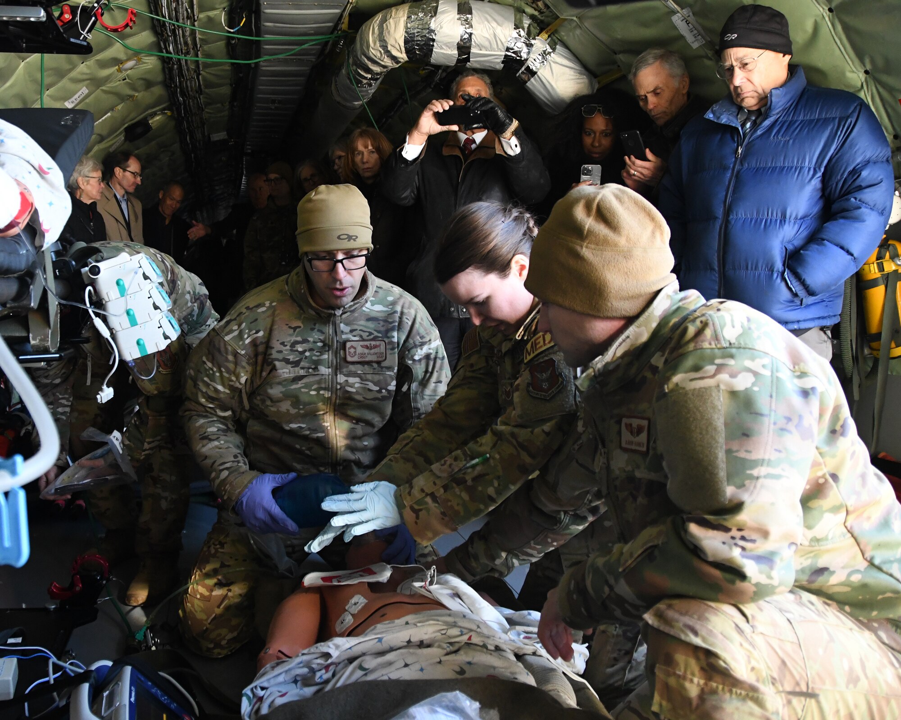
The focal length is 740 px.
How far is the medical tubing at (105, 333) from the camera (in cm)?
183.9
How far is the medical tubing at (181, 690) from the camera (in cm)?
176.1
